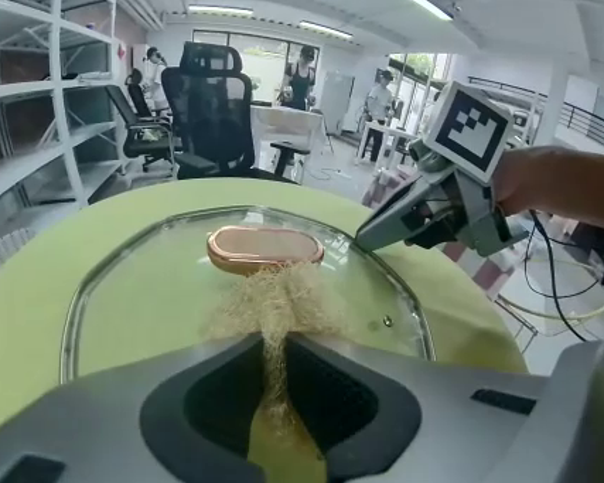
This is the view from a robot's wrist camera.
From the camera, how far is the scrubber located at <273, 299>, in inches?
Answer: about 5 in
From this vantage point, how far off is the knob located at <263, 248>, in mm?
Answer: about 128 mm
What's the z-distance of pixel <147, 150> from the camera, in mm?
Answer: about 1414 mm
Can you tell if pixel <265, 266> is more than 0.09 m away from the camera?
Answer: yes
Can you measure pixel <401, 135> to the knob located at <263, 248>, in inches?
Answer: about 149 in
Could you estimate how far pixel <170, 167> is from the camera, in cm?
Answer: about 222 cm
